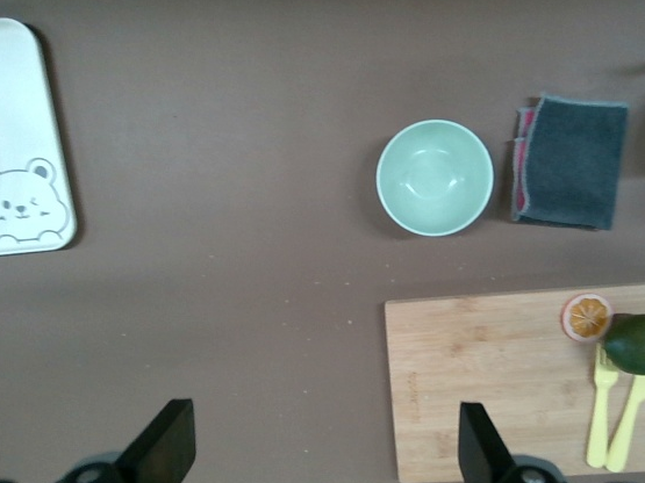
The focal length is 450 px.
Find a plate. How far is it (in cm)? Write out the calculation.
Pixel: (30, 217)
Opposite edges: (30, 31), (30, 251)
Apparent size = 251 - 31 = 220 px
Real size ≈ 25.7 cm
Depth = focal length * real size / apparent size = 450 * 25.7 / 220 = 52.6 cm
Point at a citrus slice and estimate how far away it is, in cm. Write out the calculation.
Pixel: (586, 314)
Opposite edges: (562, 311), (609, 323)
Apparent size = sqrt((609 - 562)^2 + (323 - 311)^2) = 49 px
Real size ≈ 5.6 cm
Depth = focal length * real size / apparent size = 450 * 5.6 / 49 = 51.4 cm
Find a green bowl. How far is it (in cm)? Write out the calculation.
Pixel: (434, 174)
Opposite edges: (377, 177), (493, 177)
Apparent size = 493 - 377 = 116 px
Real size ≈ 12.0 cm
Depth = focal length * real size / apparent size = 450 * 12.0 / 116 = 46.6 cm
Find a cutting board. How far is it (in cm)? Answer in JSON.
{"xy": [495, 351], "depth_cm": 53.0}
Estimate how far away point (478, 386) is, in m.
0.538
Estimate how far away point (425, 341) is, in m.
0.534
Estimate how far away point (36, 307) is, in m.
0.569
